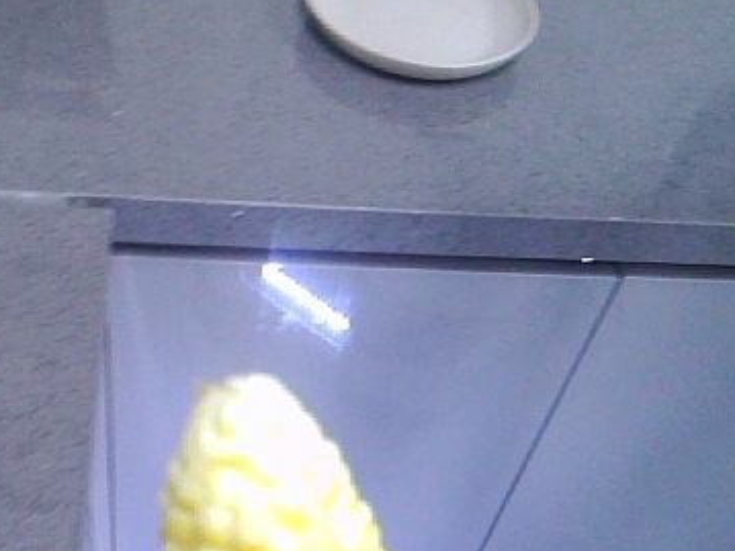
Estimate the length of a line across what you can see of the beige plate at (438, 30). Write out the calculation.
Actual size ≈ 18.6 cm
Endpoints: (320, 30), (537, 30)
Apparent size = 537 - 320 = 217 px
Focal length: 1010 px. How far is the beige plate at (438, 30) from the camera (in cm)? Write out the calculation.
Distance = focal length * actual size / apparent size = 1010 * 18.6 / 217 = 86.6 cm
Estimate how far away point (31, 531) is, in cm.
54.5
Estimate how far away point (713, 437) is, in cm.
110.3
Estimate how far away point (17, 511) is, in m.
0.552
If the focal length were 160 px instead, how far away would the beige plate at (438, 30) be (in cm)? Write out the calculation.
Distance = focal length * actual size / apparent size = 160 * 18.6 / 217 = 13.7 cm
